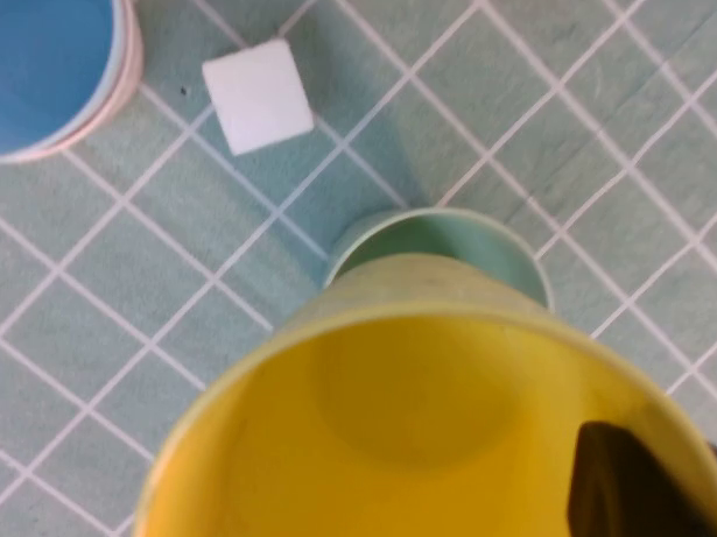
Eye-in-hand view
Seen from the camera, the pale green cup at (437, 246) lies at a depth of 28.6 cm.
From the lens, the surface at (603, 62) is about 28.5 cm away.
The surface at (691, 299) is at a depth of 31.1 cm.
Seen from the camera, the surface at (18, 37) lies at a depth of 25.4 cm.
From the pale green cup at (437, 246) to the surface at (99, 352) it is 14.6 cm.
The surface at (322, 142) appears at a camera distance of 28.7 cm.
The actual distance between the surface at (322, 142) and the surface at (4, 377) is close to 16.2 cm.
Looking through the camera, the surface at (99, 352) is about 29.1 cm away.
